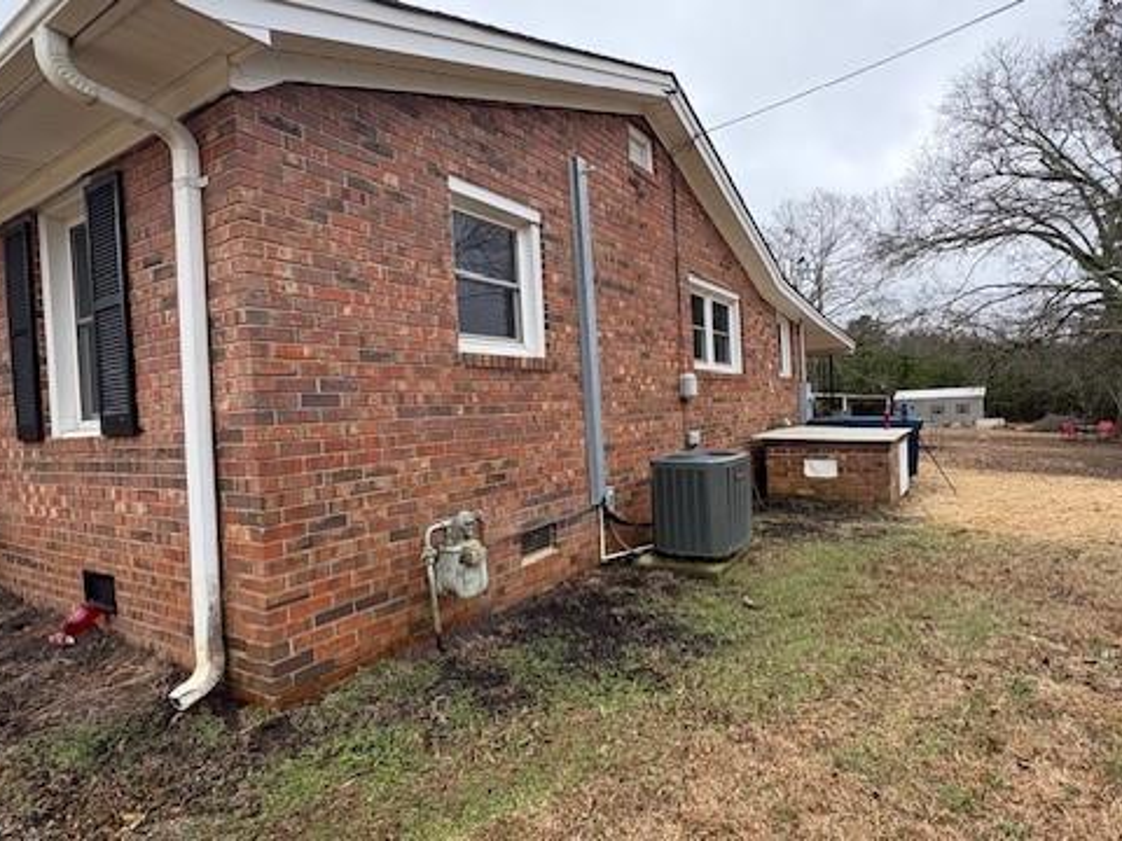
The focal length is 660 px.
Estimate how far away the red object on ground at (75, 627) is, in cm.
371.1
